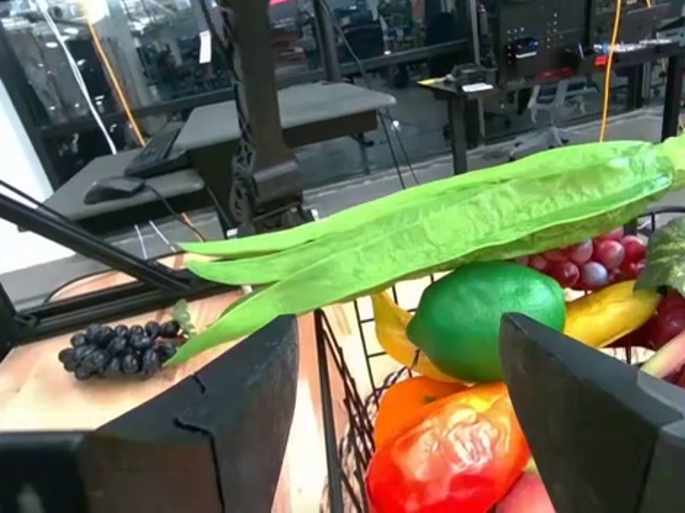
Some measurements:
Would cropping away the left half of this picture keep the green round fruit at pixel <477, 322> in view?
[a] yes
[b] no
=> [a]
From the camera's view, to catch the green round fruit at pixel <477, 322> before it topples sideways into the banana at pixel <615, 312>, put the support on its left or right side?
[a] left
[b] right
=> [b]
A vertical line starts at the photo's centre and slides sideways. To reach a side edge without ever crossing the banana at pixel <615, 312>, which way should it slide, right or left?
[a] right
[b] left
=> [b]
